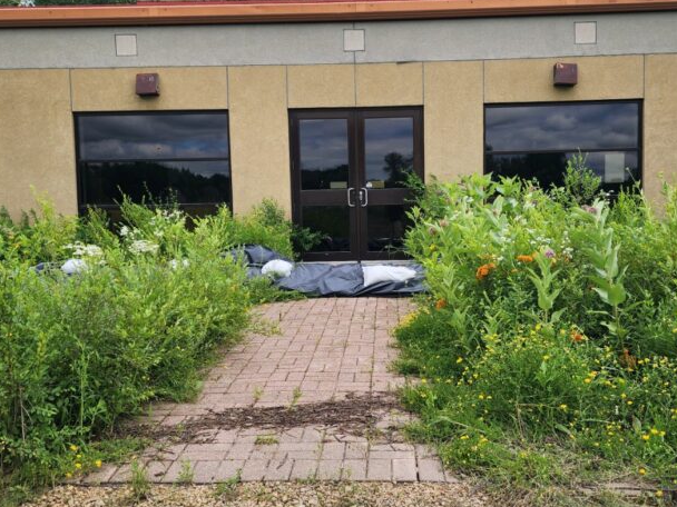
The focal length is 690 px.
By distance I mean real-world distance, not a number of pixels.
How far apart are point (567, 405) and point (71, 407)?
2.49m

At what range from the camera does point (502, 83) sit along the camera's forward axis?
10064 millimetres

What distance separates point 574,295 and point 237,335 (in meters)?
2.84

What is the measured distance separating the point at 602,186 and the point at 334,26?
4621 millimetres

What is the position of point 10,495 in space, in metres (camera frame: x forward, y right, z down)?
(2.92, -1.36, 1.01)

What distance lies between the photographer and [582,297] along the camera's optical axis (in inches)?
161

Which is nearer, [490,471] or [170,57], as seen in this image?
[490,471]

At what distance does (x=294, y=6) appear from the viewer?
32.7 ft

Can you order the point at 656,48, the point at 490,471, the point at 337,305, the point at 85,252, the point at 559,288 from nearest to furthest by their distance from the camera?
the point at 490,471 < the point at 559,288 < the point at 85,252 < the point at 337,305 < the point at 656,48

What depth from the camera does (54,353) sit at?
331 cm

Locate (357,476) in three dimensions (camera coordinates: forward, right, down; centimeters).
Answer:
(303, 9, 98)

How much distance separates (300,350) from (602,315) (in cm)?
238

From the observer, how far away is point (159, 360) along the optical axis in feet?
13.8

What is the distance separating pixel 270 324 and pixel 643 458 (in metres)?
3.98

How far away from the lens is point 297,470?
3098mm

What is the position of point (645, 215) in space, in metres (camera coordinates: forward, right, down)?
(4.68, 2.12, -0.27)

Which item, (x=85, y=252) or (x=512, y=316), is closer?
(x=512, y=316)

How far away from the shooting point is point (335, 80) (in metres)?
10.2

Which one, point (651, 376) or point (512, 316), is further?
point (512, 316)

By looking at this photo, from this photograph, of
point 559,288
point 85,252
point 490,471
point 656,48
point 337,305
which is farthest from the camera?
point 656,48

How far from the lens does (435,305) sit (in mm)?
5156

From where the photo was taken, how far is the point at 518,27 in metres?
9.99

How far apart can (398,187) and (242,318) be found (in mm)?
4907
